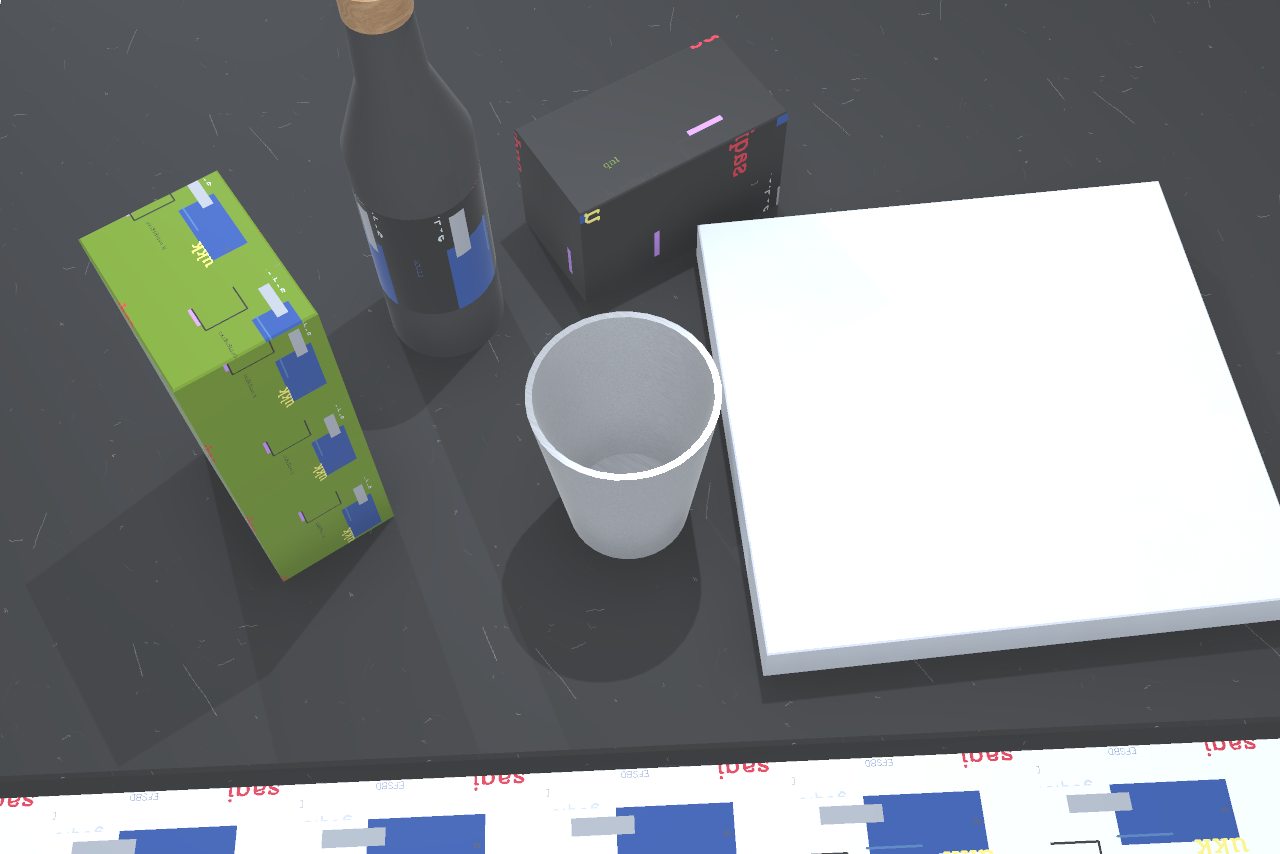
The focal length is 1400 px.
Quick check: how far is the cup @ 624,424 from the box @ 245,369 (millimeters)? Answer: 205
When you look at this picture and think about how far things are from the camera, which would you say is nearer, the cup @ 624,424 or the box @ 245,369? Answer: box
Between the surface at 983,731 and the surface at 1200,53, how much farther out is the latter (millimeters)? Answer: 202
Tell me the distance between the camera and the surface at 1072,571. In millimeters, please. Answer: 640
